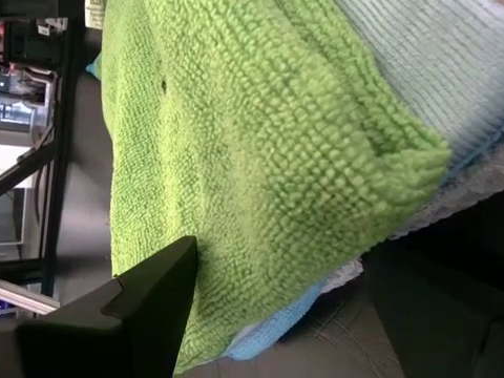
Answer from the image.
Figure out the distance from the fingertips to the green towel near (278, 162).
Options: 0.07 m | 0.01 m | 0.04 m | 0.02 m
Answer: 0.04 m
